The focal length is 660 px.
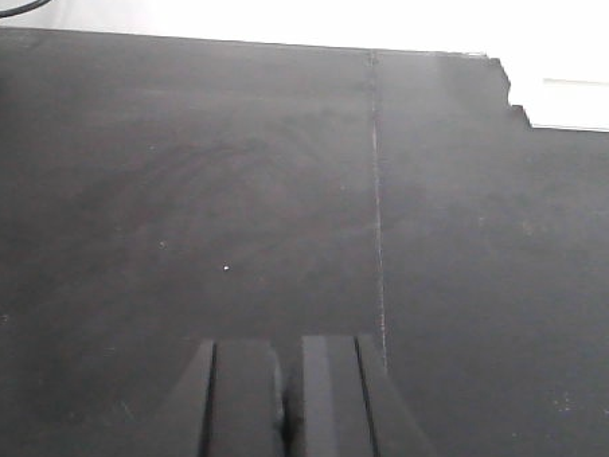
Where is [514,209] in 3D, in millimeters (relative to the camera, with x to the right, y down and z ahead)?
(147, -14, 471)

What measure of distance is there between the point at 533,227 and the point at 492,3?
14.93 inches

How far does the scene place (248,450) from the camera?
0.277 ft

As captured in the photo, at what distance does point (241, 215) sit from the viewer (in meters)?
0.448

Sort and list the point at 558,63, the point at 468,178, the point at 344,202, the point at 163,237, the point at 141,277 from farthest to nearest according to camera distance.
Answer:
the point at 558,63 → the point at 468,178 → the point at 344,202 → the point at 163,237 → the point at 141,277

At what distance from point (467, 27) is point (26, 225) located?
1.752 ft

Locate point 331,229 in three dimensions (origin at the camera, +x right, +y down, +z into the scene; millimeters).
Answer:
(18, 1, 438)

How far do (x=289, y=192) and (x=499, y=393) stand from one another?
0.212 meters

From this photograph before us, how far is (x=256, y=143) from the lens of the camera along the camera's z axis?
1.783 ft

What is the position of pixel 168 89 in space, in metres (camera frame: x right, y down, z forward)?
(-0.131, -0.134, 0.635)

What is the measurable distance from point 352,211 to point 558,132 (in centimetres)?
23.4

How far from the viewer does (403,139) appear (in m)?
0.560

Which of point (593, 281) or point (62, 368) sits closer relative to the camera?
point (62, 368)

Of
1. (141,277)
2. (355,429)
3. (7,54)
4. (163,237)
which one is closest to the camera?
(355,429)

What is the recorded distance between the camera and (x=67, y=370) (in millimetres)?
323

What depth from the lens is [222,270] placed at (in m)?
0.396

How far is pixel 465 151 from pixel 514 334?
22.2 centimetres

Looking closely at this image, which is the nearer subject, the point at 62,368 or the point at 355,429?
the point at 355,429

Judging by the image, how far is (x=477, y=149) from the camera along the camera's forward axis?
1.795 feet

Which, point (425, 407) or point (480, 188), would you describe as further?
point (480, 188)

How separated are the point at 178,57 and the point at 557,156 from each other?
15.76 inches

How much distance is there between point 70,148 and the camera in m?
0.520

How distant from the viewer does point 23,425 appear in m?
0.293
